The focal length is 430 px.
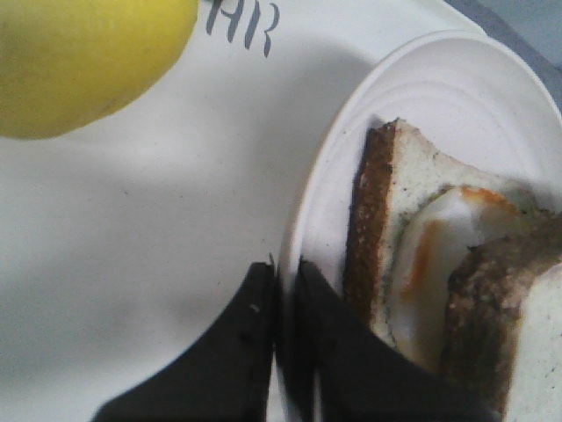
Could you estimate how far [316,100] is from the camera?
0.254 meters

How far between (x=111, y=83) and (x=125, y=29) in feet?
0.052

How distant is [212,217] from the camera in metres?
0.200

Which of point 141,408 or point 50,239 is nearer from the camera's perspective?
point 141,408

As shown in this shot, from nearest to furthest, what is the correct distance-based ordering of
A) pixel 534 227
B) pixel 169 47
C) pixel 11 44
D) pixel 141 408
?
pixel 141 408, pixel 11 44, pixel 169 47, pixel 534 227

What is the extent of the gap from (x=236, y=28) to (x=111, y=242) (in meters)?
0.122

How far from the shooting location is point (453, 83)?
7.33 inches

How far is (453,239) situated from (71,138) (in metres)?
0.146

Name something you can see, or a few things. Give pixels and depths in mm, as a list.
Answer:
- thick bread slice [518, 334]: 135 mm
- fried egg [439, 255]: 155 mm

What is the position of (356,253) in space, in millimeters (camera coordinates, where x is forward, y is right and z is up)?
(160, 28, -23)

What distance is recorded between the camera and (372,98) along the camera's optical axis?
16.6 cm

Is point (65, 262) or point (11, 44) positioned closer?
point (11, 44)

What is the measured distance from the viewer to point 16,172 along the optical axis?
0.149 m

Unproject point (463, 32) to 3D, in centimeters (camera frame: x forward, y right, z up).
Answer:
(16.0, 6.7, 5.8)

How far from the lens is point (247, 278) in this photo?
0.110 metres

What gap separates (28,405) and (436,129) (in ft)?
0.621

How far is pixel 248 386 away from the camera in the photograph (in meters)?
0.064

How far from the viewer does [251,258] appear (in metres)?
0.213
